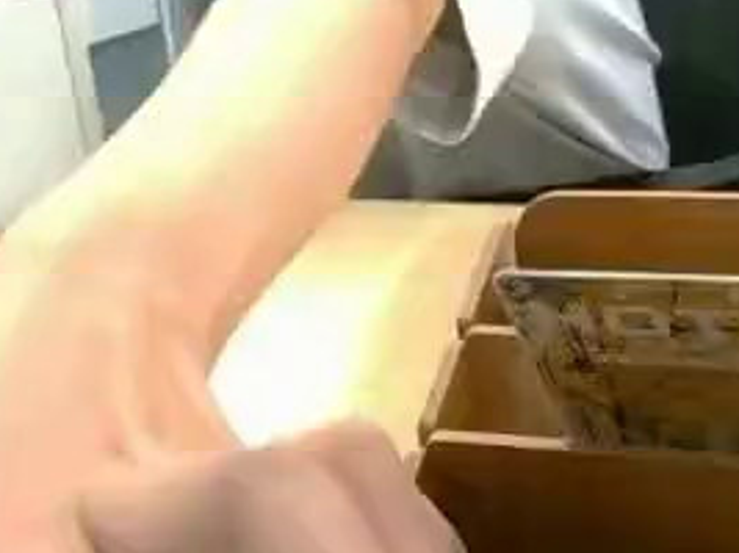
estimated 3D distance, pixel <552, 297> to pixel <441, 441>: 1.9 in.
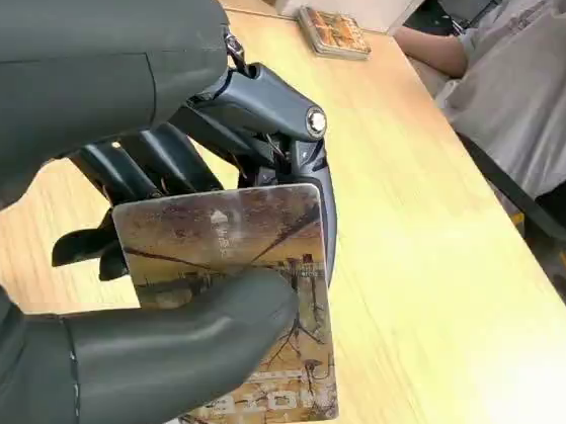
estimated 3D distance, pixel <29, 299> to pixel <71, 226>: 1.7 in.
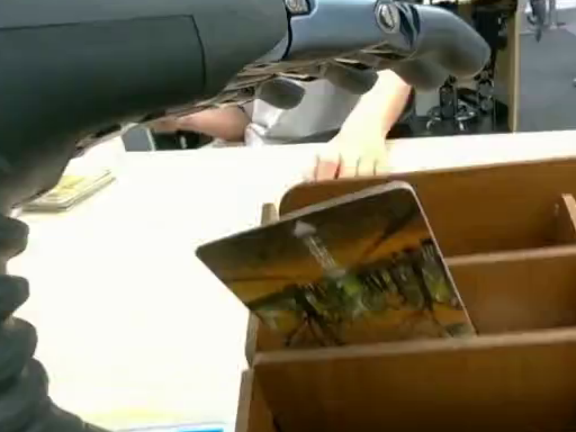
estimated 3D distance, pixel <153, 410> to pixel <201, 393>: 1.0 in.
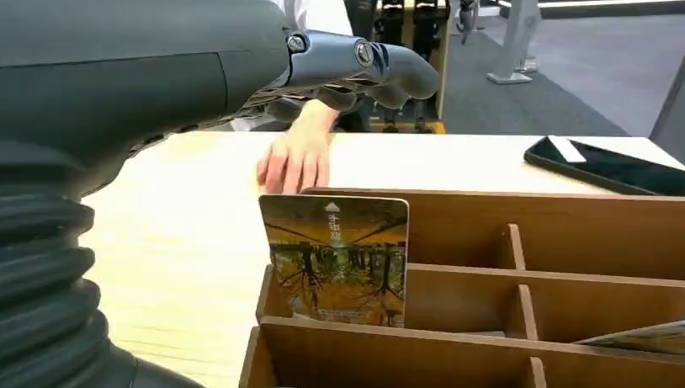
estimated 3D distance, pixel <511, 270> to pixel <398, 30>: 81.3 in.
